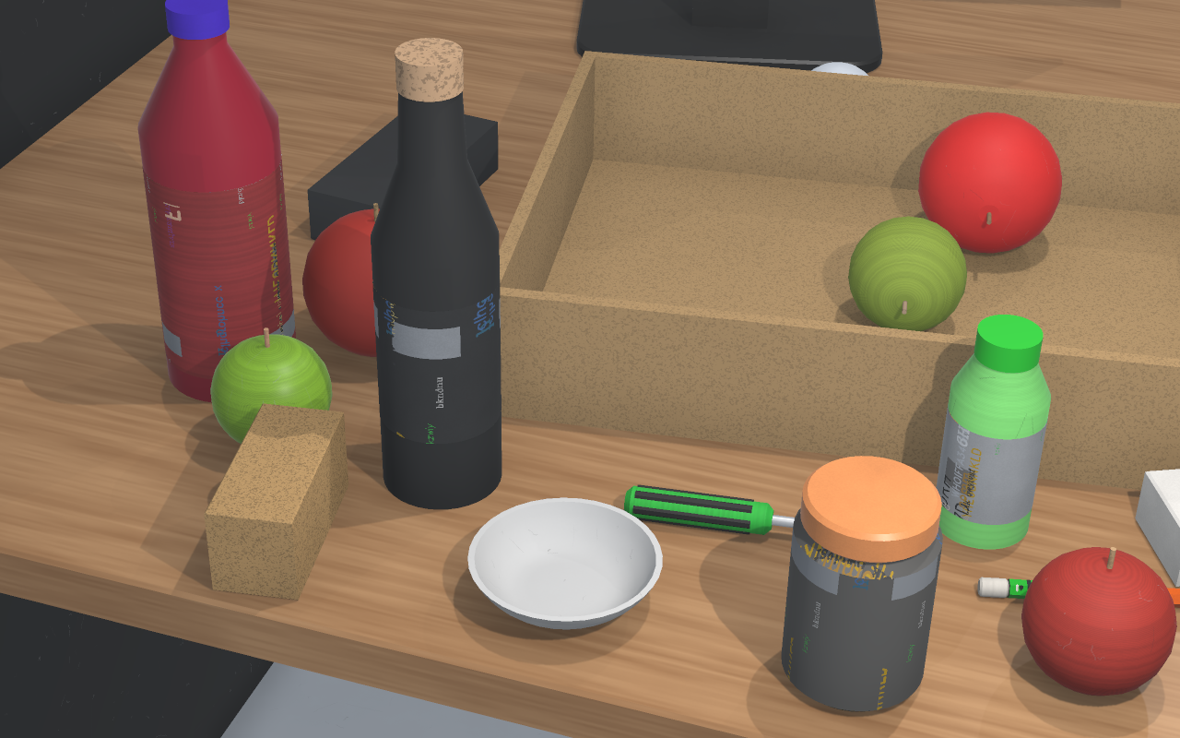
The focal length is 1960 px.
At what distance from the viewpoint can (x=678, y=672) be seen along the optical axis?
2.862 ft

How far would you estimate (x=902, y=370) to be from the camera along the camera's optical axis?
0.976 metres

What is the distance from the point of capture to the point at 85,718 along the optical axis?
1508 millimetres

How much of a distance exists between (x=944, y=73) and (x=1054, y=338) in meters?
0.354

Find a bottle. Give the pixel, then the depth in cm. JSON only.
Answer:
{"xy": [994, 436], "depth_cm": 91.2}

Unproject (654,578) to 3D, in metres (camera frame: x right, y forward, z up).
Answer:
(0.029, 0.892, -0.095)

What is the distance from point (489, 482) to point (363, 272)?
0.139m

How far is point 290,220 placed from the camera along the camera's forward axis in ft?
3.958

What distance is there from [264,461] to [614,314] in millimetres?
192

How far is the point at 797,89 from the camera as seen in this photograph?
4.009ft

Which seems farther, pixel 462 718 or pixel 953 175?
pixel 462 718

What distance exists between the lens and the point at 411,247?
35.06 inches

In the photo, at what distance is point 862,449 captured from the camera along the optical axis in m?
1.007

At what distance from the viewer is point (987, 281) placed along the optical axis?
115.3 cm

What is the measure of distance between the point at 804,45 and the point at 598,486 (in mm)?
536

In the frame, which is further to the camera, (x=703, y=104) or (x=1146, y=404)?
(x=703, y=104)

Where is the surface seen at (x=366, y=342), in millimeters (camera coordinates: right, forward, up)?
(-119, 1048, 14)

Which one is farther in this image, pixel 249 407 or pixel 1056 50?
pixel 1056 50

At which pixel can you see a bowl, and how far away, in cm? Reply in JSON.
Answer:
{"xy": [565, 562], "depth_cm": 92.9}
